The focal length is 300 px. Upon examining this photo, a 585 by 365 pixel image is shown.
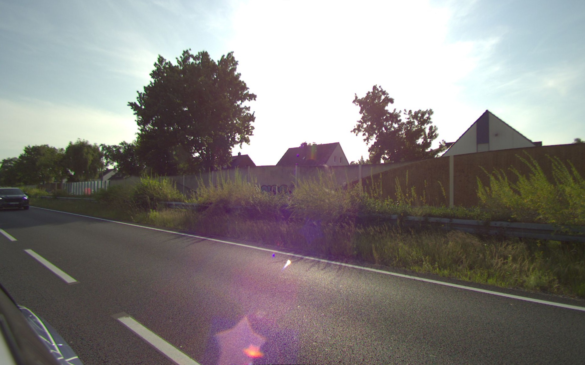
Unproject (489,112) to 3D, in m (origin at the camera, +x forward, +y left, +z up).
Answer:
(34.08, -22.63, 7.51)

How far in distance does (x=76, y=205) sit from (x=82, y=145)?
67.0 meters

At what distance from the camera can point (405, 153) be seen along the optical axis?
23.0m

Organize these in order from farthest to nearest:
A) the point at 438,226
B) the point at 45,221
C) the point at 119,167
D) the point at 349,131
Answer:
the point at 119,167
the point at 349,131
the point at 45,221
the point at 438,226

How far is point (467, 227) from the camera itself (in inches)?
269

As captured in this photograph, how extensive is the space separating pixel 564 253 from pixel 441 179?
1425cm

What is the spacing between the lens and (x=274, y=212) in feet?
34.1

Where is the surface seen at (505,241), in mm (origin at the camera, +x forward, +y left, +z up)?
(6177, -4424, -1199)

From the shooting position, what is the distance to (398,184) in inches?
798

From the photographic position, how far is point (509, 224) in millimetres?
6332

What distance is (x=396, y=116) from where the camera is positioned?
2569 cm

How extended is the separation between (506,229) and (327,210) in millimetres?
4144

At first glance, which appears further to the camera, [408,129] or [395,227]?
[408,129]

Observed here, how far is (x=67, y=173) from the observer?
262ft

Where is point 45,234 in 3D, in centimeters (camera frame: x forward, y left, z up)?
(1002, 798, -170)

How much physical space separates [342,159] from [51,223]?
46315mm

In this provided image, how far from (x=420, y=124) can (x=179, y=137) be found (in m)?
26.2

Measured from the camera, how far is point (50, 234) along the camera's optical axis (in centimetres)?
1002

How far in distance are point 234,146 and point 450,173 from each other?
96.9ft

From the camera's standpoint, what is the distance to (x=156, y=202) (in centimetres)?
1605

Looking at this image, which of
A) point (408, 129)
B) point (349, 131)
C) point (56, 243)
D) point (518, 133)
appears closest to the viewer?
point (56, 243)

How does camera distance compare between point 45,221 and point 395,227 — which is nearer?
point 395,227

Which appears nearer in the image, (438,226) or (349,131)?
(438,226)
